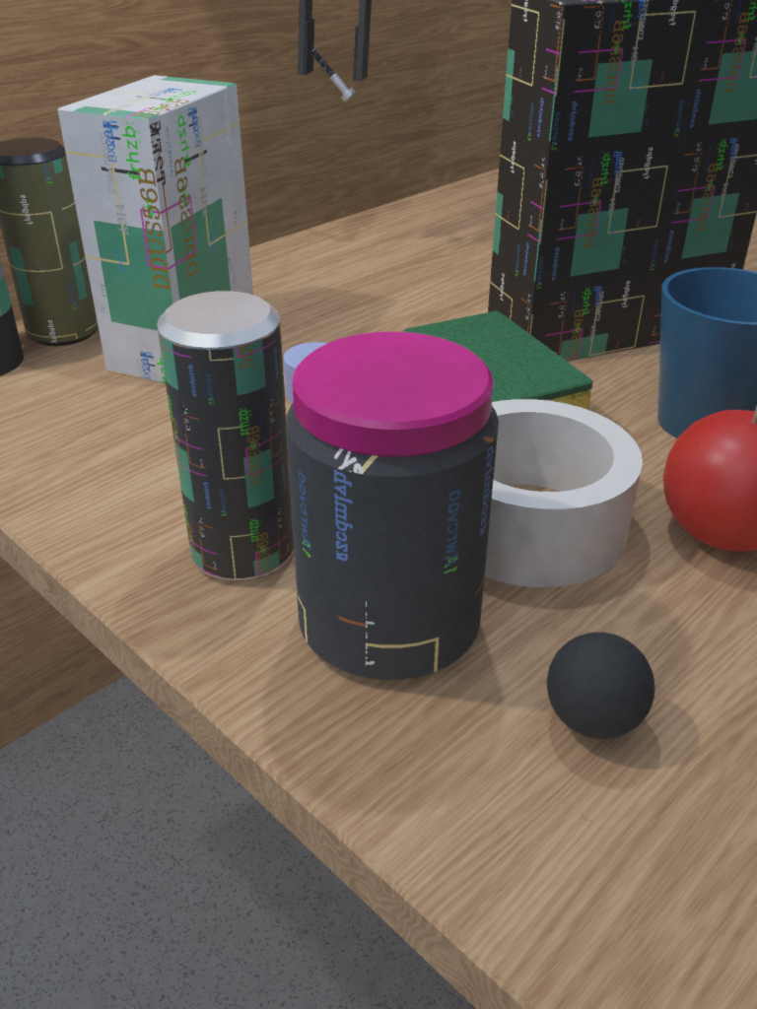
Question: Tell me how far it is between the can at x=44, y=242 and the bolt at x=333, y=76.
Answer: ~26.0 centimetres.

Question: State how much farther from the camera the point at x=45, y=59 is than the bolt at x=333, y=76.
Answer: ~18.9 centimetres.

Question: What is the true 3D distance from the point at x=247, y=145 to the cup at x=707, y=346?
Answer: ~76.2 centimetres.

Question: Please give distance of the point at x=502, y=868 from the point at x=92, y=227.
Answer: ~45.0 centimetres.

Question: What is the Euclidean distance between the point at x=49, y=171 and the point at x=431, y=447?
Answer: ~40.6 centimetres.

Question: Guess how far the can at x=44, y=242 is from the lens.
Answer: ~62.7 centimetres.

